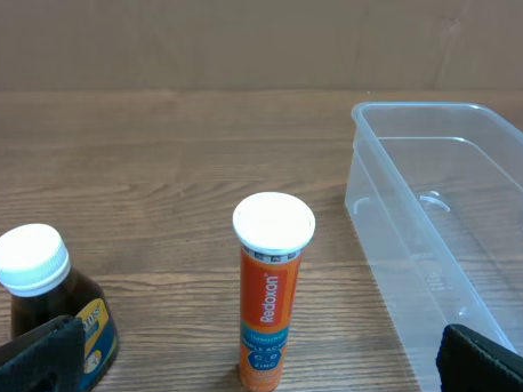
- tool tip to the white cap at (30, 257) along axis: 6.7 centimeters
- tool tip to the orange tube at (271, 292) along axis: 5.3 centimeters
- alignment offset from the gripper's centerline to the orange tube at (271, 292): 0.5 centimeters right; 2.8 centimeters down
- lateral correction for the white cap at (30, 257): left
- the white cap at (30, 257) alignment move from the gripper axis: 10.3 centimeters left; 2.1 centimeters down
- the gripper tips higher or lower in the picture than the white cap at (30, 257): lower
